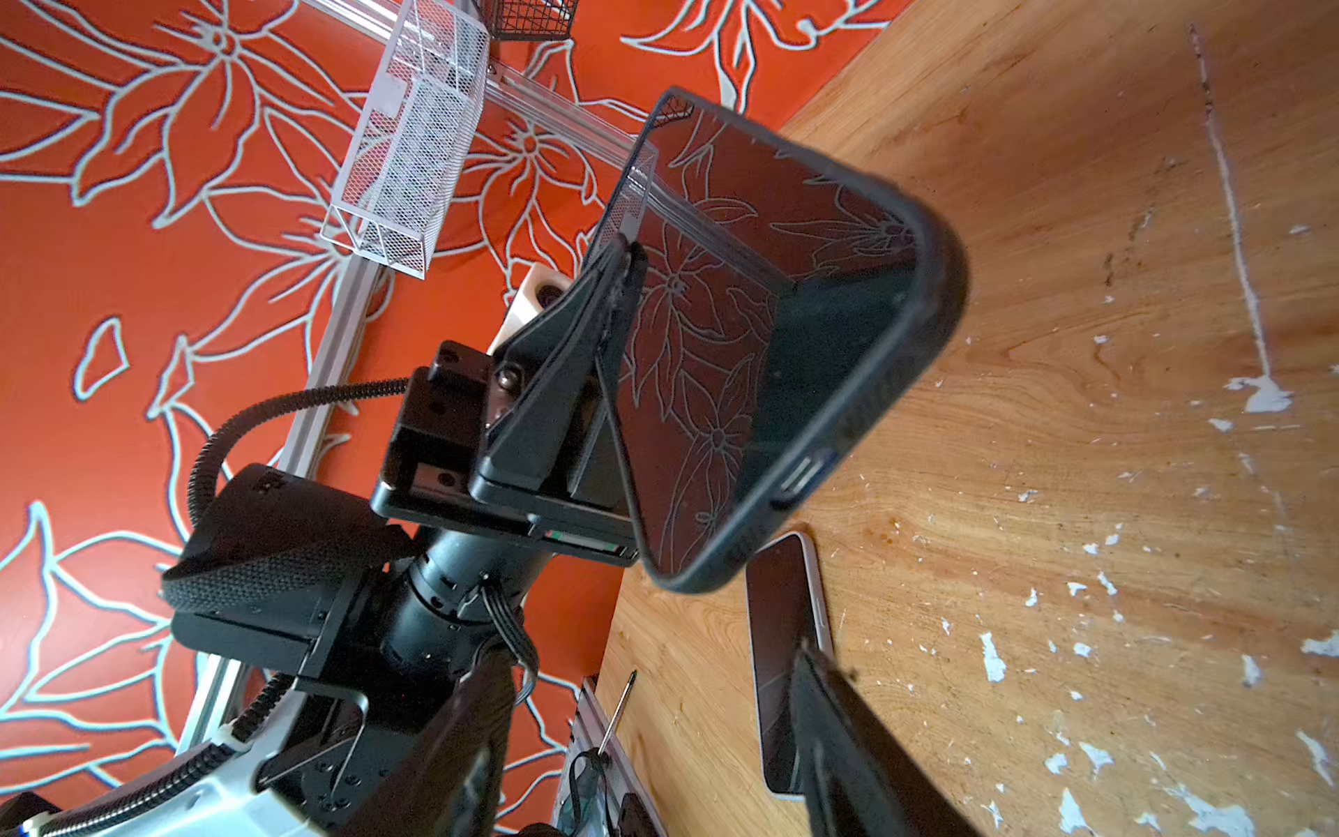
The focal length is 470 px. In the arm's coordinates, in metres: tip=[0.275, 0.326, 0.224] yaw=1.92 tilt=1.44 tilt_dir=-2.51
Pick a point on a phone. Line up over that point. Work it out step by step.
Phone: pixel (783, 585)
Going straight down, the gripper lands at: (1199, 761)
Gap right in the image: about -0.168 m
Gap up in the image: about 0.127 m
Image right, in the arm's axes = (cos(yaw), sin(yaw)) = (cos(1.92), sin(1.92)) = (-0.342, 0.940)
Image up, in the arm's axes = (-sin(yaw), cos(yaw)) = (-0.940, -0.342)
Move = gap right * image right + gap up * image up = -0.168 * (-0.342, 0.940) + 0.127 * (-0.940, -0.342) = (-0.062, -0.201) m
Goal = tip + move = (0.275, 0.326) + (-0.062, -0.201) = (0.213, 0.125) m
Length of the move = sqrt((-0.062)^2 + (-0.201)^2) = 0.210 m
Lined up already (within 0.02 m)? 0.210 >= 0.02, so no
